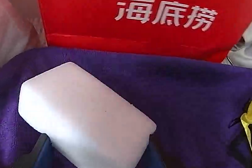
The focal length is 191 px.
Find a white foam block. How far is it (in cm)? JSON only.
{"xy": [86, 122], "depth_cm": 10.5}
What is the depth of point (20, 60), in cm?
16.9
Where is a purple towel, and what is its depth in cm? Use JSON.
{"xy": [179, 97], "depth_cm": 20.6}
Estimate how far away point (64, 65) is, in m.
0.132
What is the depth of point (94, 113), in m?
0.112
